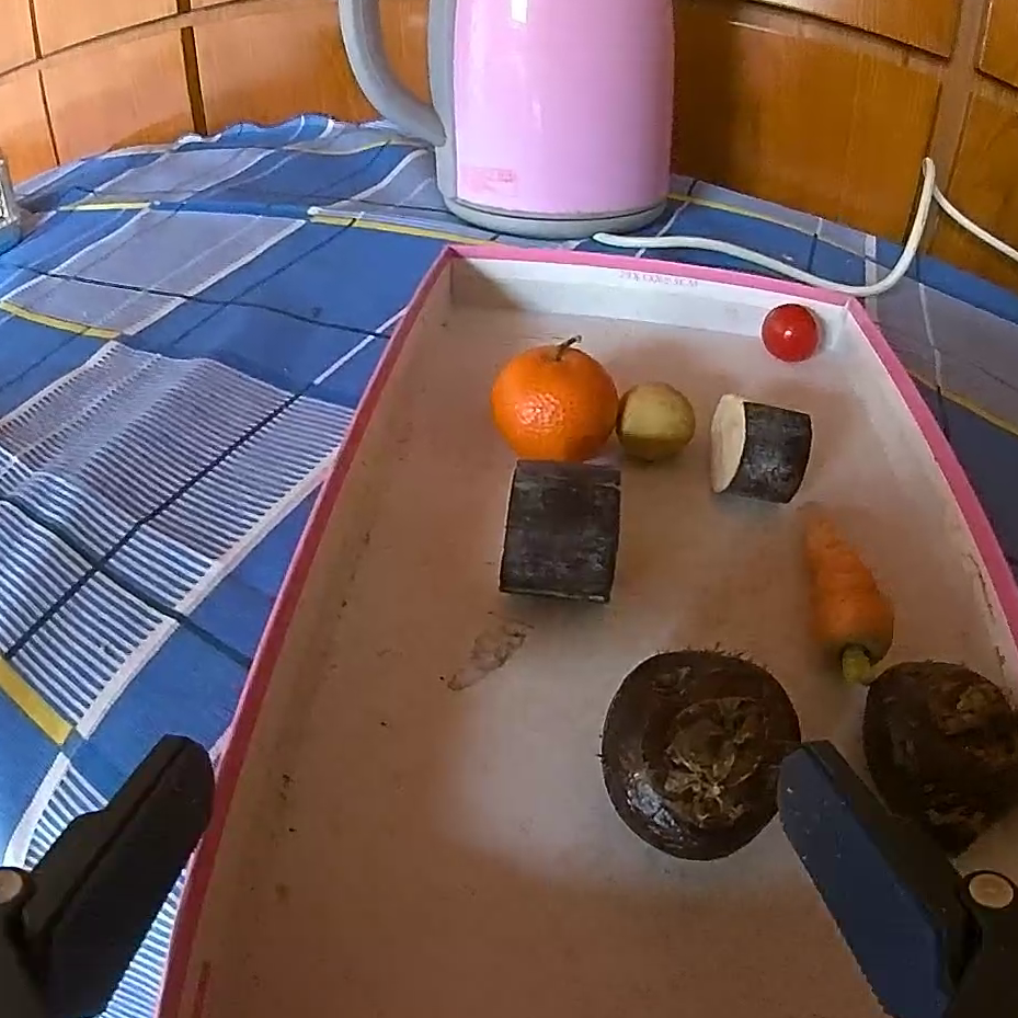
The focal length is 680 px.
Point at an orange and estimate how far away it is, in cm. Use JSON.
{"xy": [555, 403], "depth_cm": 19.3}
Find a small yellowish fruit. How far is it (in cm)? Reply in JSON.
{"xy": [656, 422], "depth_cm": 20.4}
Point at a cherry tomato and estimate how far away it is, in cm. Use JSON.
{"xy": [790, 332], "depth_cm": 25.7}
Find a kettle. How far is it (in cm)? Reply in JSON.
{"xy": [547, 33], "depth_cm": 27.4}
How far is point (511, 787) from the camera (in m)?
0.14
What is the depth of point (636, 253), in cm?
34.6
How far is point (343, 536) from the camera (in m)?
0.18
